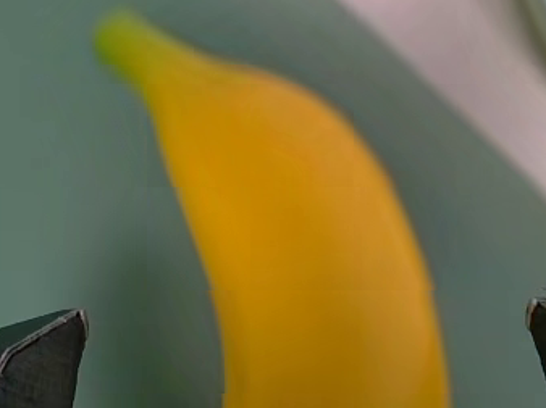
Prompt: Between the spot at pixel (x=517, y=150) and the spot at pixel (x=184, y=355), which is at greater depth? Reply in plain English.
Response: Of the spot at pixel (x=517, y=150) and the spot at pixel (x=184, y=355), the more remote from the camera is the spot at pixel (x=517, y=150).

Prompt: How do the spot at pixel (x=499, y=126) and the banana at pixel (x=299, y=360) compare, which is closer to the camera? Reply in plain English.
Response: Of the spot at pixel (x=499, y=126) and the banana at pixel (x=299, y=360), the camera is closer to the banana at pixel (x=299, y=360).

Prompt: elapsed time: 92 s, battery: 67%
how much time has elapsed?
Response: 92 seconds have elapsed.

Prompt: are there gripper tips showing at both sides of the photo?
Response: yes, a dark tip shows at each side.

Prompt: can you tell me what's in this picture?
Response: a yellow banana with a greenish tip lies on a grey-green surface, with dark gripper tips at the lower left and right edges and a pale area in the upper right.

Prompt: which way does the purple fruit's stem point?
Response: the fruit is yellow; its stem points to the upper left

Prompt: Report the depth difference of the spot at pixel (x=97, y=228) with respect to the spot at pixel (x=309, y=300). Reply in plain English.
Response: In this image, the spot at pixel (x=97, y=228) is behind the spot at pixel (x=309, y=300) by roughly 2.7 cm.

